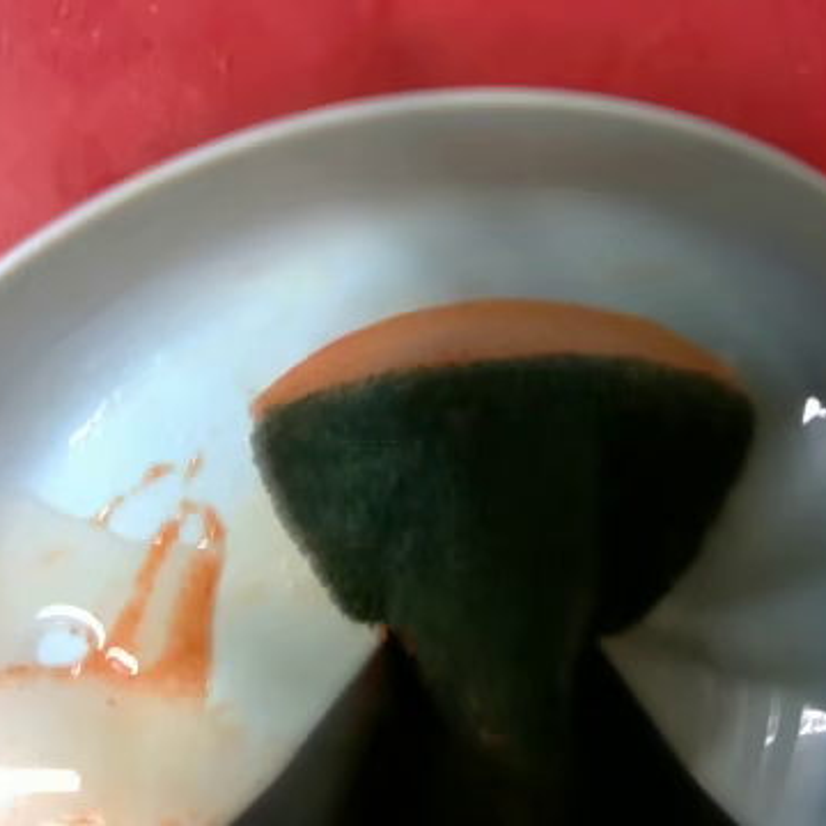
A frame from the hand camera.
(1) For a two-finger grasp, how wide is the sponge? (in m)
Solution: 0.062 meters
(2) Where along the depth axis is the plate at (391, 205), counting from the camera? (in m)
Solution: 0.095 meters
(3) Tell me the distance from the viewpoint to the sponge. (in m)
Solution: 0.096 meters
